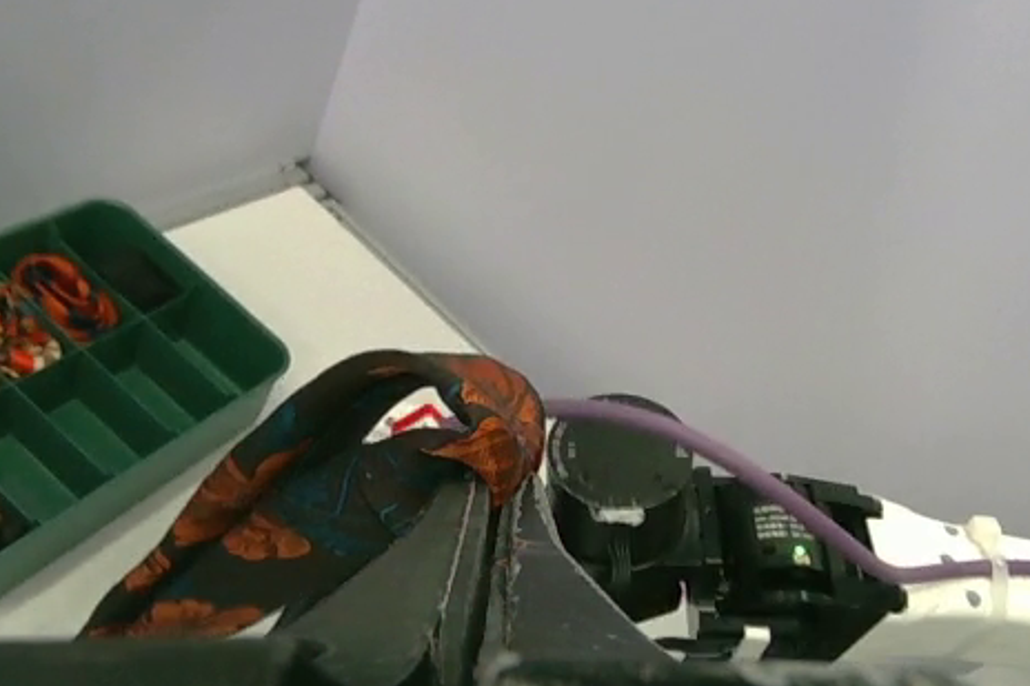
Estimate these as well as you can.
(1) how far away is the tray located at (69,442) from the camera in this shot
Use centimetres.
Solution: 63.4
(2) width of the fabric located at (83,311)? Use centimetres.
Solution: 4.7
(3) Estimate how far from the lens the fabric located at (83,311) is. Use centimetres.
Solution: 72.8
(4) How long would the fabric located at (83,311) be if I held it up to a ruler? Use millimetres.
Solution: 88
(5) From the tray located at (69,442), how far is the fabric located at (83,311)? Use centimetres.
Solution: 14.5
